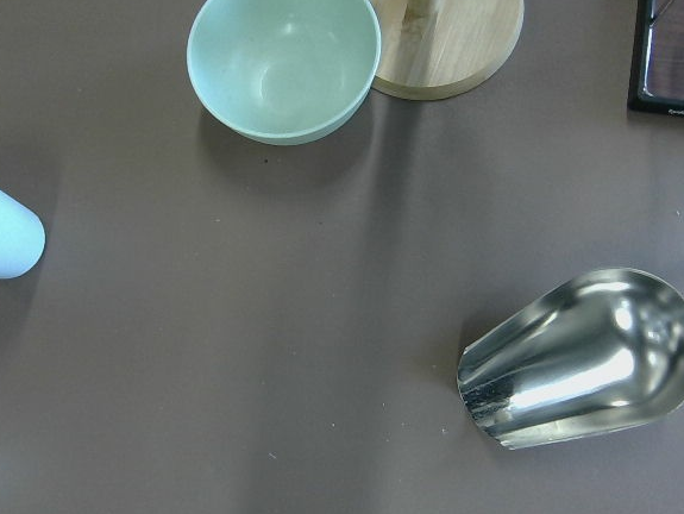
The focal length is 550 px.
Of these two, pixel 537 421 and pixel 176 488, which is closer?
pixel 537 421

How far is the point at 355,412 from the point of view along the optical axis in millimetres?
383

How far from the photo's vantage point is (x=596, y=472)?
0.362 metres

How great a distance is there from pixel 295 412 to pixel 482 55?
29.8 cm

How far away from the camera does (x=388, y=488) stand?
37.1 cm

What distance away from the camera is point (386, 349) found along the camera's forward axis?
1.277 feet

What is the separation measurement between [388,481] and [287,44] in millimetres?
331

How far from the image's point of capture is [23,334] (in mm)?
414

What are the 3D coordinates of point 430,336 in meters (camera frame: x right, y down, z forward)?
(0.062, 0.056, 0.388)

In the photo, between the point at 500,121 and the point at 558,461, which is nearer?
the point at 558,461

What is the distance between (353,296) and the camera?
39.8 centimetres

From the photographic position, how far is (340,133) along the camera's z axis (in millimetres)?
424

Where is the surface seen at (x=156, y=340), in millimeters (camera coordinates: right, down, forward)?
(-136, 62, 405)

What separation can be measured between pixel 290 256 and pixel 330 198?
0.174 feet

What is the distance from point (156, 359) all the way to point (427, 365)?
7.72 inches

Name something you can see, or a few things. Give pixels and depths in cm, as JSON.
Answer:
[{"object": "metal scoop", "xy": [582, 358], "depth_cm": 34.8}]

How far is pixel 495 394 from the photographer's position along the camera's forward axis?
0.363 metres

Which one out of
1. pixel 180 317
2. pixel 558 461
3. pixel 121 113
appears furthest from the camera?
pixel 121 113
